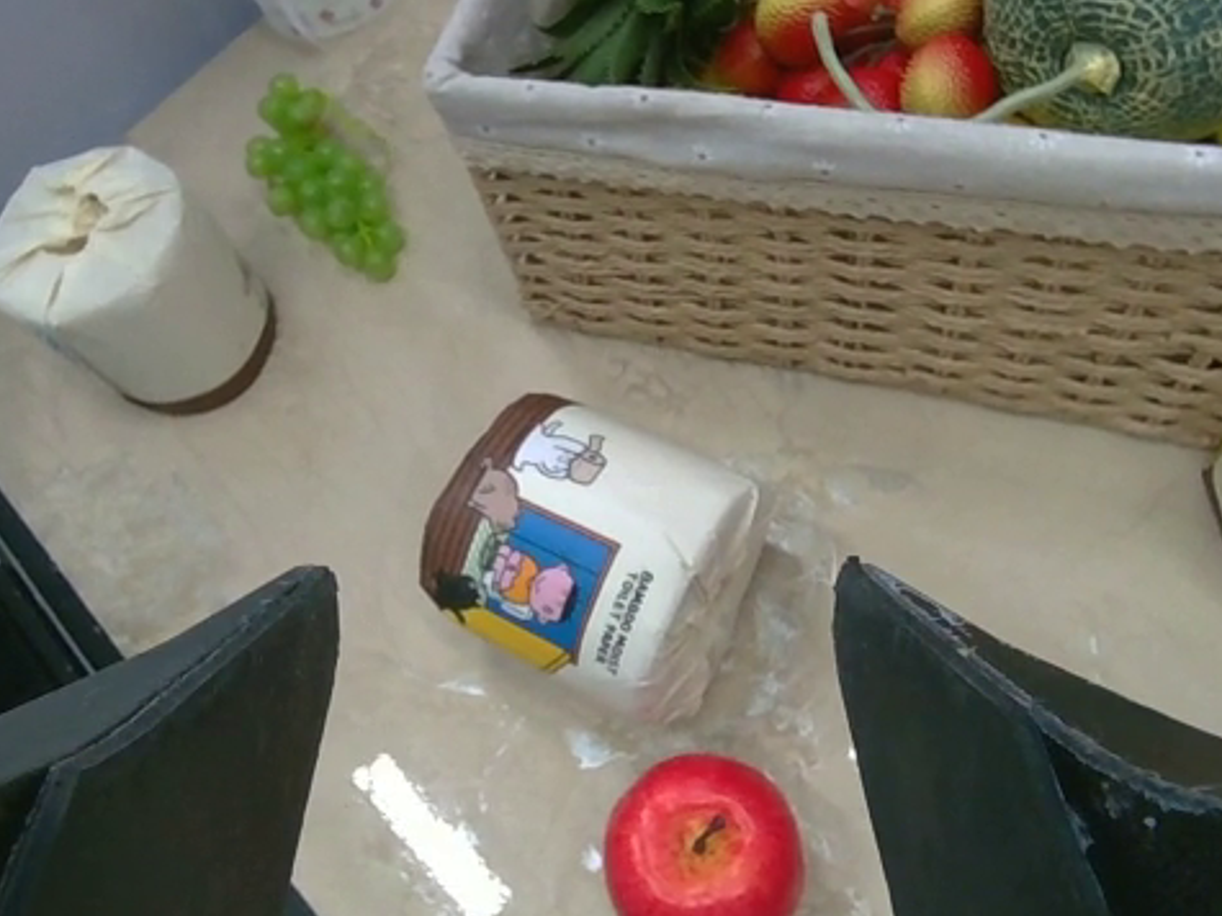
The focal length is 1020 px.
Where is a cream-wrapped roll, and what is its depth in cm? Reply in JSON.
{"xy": [590, 549], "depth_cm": 39.0}
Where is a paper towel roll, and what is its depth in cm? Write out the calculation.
Position in the image: (104, 261)
Opposite edges: (82, 361), (189, 203)
Size in the image = √((189 - 82)² + (361 - 203)²) = 191 px
Actual size ≈ 10.0 cm
Depth = focal length · actual size / size in the image = 1020 · 10.0 / 191 = 53.4 cm
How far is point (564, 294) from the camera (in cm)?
52.7
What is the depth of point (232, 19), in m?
0.76
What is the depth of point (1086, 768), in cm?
7.6
